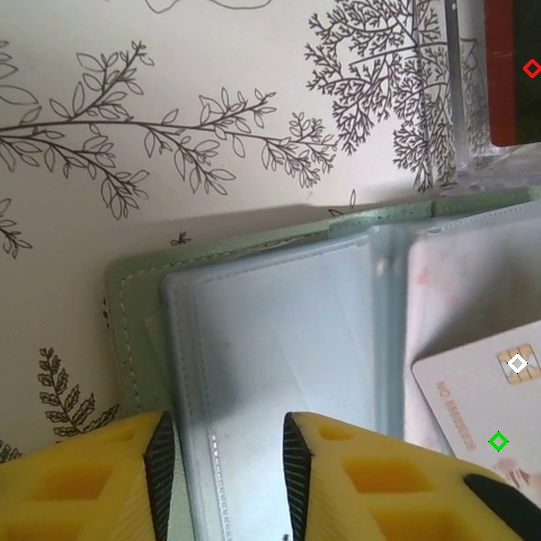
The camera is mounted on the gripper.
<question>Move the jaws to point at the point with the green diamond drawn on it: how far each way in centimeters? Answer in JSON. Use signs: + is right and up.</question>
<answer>{"right_cm": 8.2, "up_cm": -3.1}</answer>
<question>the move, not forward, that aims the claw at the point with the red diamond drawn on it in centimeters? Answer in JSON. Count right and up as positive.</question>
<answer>{"right_cm": 9.0, "up_cm": 7.0}</answer>
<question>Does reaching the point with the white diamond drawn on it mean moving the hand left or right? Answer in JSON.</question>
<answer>{"result": "right"}</answer>
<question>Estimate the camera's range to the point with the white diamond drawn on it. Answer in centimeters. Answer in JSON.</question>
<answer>{"result_cm": 12.2}</answer>
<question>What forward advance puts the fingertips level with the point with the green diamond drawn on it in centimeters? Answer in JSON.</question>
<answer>{"result_cm": 2.6}</answer>
